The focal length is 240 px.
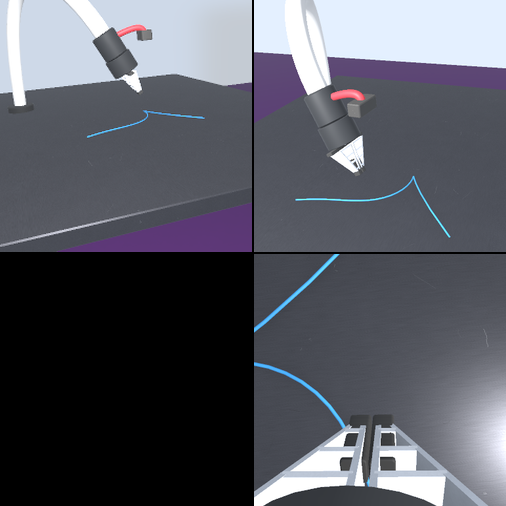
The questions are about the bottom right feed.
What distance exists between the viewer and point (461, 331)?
21.9cm

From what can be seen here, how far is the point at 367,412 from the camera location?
21.5 centimetres

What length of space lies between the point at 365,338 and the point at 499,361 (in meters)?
0.124

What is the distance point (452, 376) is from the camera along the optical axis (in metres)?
0.216

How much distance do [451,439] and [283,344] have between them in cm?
17.3

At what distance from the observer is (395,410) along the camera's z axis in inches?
8.46

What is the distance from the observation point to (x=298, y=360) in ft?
0.712

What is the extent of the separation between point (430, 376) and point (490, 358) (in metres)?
0.057

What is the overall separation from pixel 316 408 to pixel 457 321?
0.496 ft

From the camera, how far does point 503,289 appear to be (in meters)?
0.221

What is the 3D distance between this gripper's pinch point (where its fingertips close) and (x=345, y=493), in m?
0.077

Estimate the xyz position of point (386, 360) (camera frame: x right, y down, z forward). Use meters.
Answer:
(0.006, -0.018, 0.217)

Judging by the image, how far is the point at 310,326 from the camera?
219 mm

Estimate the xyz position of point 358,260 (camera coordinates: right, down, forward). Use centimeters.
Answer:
(-2.0, -11.1, 22.2)

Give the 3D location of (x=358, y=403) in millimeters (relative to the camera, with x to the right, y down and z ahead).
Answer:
(-19, 22, 215)

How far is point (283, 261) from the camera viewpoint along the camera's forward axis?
0.728 feet

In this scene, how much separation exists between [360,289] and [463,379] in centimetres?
12.5

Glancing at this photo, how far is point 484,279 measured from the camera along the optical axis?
221 millimetres
